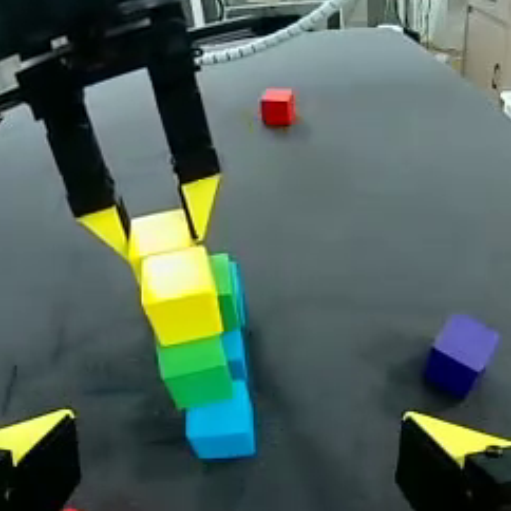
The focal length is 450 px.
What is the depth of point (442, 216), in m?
0.332
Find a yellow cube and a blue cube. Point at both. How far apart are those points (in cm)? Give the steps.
Yellow cube: pixel (180, 300), depth ≈ 18.7 cm
Blue cube: pixel (222, 425), depth ≈ 20.2 cm
Gap in the image plane ≈ 6.4 cm
Depth gap = 20.2 - 18.7 = 1.5 cm
Total distance = √(gap in the image plane² + depth gap²) = √(6.4² + 1.5²) = 6.6 cm
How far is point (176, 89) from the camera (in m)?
0.188
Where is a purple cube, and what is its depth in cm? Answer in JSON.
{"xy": [465, 343], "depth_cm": 21.5}
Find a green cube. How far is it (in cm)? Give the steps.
Position in the image: (195, 368)
Opposite edges: (164, 379), (226, 367)
Size in the image = √((226 - 164)² + (379 - 367)²) = 63 px
Actual size ≈ 2.9 cm
Depth = focal length · actual size / size in the image = 450 · 2.9 / 63 = 20.7 cm
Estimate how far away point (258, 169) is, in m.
0.408
